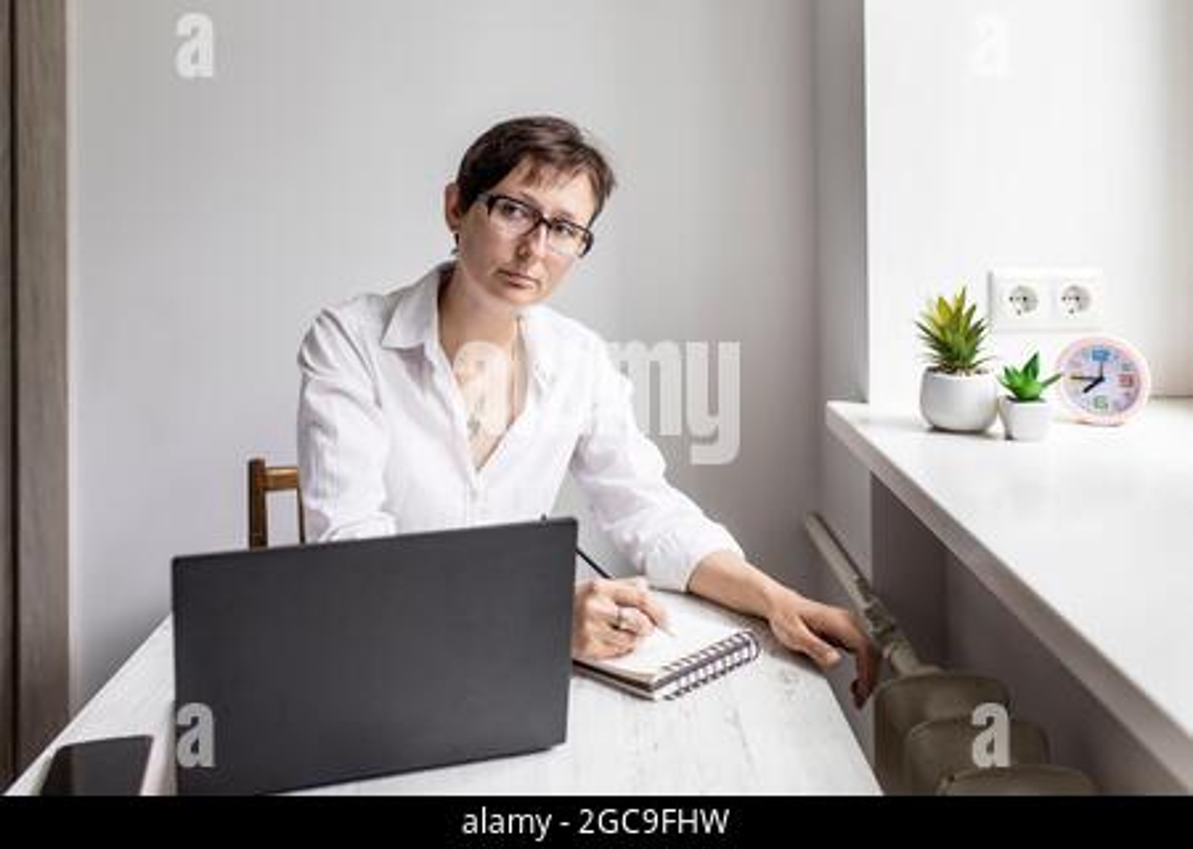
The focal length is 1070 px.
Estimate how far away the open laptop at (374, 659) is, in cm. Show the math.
Opposite edges: (174, 679), (569, 641)
Real span ~ 26.1 cm
Span in pixels = sqrt((569 - 174)**2 + (679 - 641)**2) = 397 px
Distance from the camera = focal length * real span / span in pixels = 1070 * 26.1 / 397 = 70.3 cm
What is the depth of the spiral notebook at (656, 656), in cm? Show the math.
Opposite edges: (604, 683), (753, 632)
Real span ~ 13.3 cm
Span in pixels = sqrt((753 - 604)**2 + (683 - 632)**2) = 157 px
Distance from the camera = focal length * real span / span in pixels = 1070 * 13.3 / 157 = 90.6 cm
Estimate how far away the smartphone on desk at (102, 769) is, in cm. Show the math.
Opposite edges: (47, 767), (147, 767)
Real span ~ 6.5 cm
Span in pixels = 147 - 47 = 100 px
Distance from the camera = focal length * real span / span in pixels = 1070 * 6.5 / 100 = 69.5 cm
